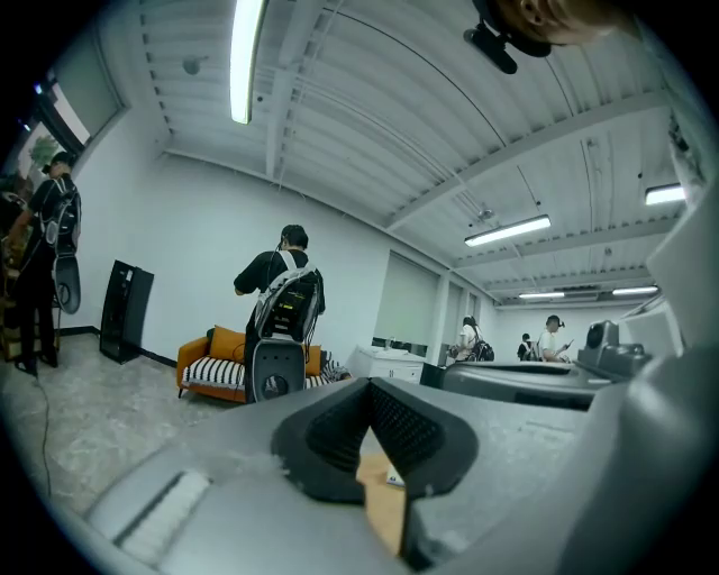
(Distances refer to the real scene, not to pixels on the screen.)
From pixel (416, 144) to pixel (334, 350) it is 2.58 meters.
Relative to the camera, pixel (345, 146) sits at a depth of 1.46 meters.
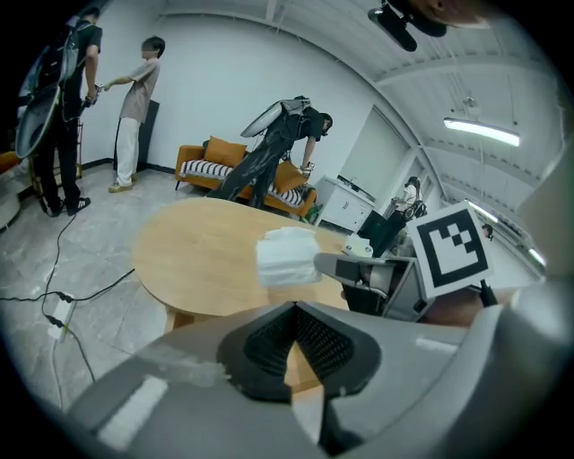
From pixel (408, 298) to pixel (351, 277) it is 0.07 meters.
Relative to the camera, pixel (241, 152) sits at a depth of 1.62 meters.
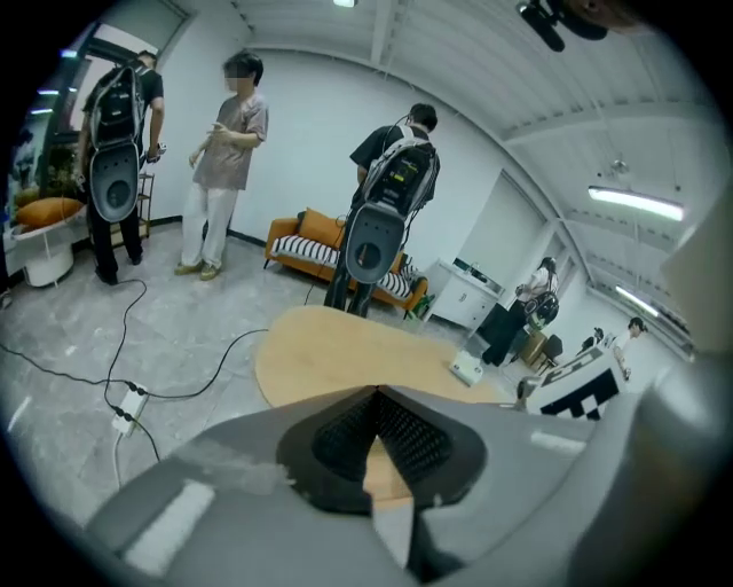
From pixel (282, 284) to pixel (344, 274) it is 0.75 meters.
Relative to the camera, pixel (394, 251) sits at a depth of 1.00 meters.
